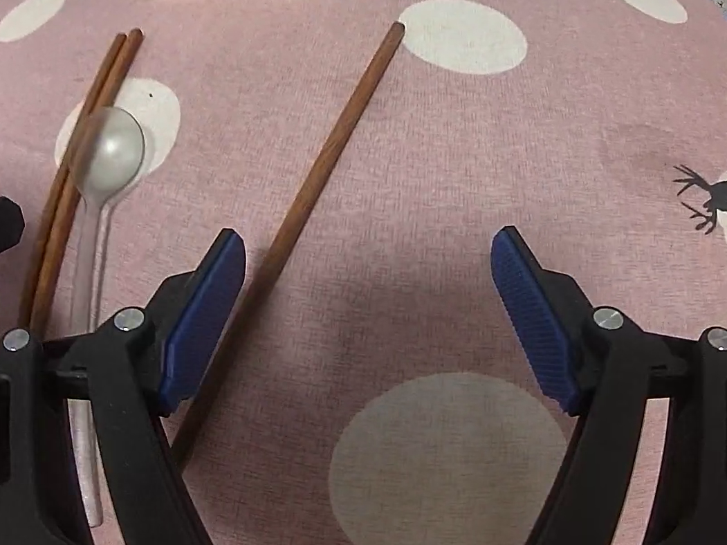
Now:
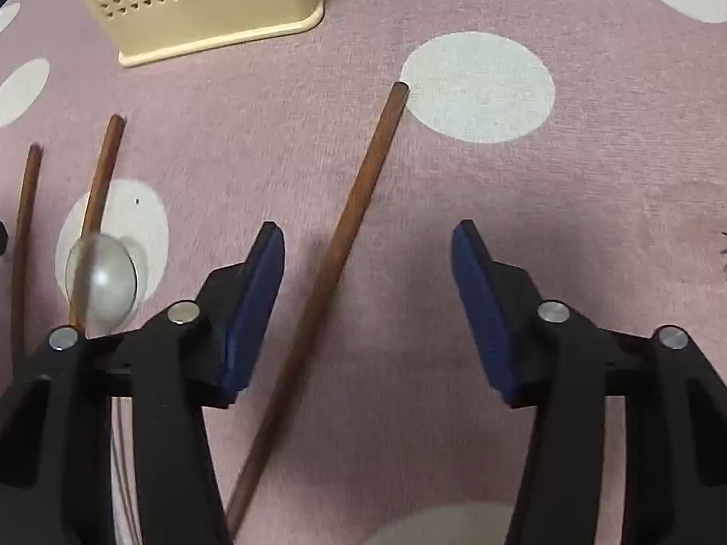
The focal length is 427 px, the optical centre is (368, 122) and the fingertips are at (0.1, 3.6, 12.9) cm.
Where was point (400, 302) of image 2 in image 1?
[392, 178]
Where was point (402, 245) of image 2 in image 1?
[395, 137]
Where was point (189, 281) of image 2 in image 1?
[197, 156]
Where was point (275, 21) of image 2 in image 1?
out of view
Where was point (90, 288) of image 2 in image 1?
[95, 156]
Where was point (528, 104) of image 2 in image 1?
[504, 53]
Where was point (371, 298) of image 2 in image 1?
[366, 174]
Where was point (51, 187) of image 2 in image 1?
[60, 85]
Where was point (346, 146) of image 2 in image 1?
[349, 64]
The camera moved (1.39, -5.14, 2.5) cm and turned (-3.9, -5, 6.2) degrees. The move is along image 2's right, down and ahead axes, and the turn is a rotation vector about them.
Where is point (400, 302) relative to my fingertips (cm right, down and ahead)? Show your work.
Match in image 1: (392, 178)
Lens distortion: small
Without the rotation = (392, 178) rotated by (3.9, 5, -6.2) degrees = (434, 144)
Shift in y = 144 - 302 = -158 px
Pixels from centre = 144 - 122 = 22 px
Depth = (focal length * move down - pixels from centre * move ahead) / shift = (427 * (-5.14) - 22 * 2.5) / (-158) = (-2194.78 - 55) / (-158) = -2249.78 / (-158) = 14.2 cm
Right of the camera ~ 1.1 cm
Down from the camera ~ 6.4 cm
From the fingertips = (right, down, depth) - fingertips = (1.1, 6.4, 14.2) - (0.1, 3.6, 12.9) = (1.0, 2.8, 1.3) cm
Between the fingers? no
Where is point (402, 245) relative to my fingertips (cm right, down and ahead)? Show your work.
Match in image 1: (395, 137)
Lens distortion: small
Without the rotation = (395, 137) rotated by (3.9, 5, -6.2) degrees = (433, 103)
Shift in y = 103 - 245 = -142 px
Pixels from centre = 103 - 122 = -19 px
Depth = (focal length * move down - pixels from centre * move ahead) / shift = (427 * (-5.14) - (-19) * 2.5) / (-142) = (-2194.78 - (-47.5)) / (-142) = -2147.28 / (-142) = 15.1 cm
Right of the camera ~ 1.2 cm
Down from the camera ~ 4.5 cm
From the fingertips = (right, down, depth) - fingertips = (1.2, 4.5, 15.1) - (0.1, 3.6, 12.9) = (1.1, 0.9, 2.2) cm
Between the fingers? no
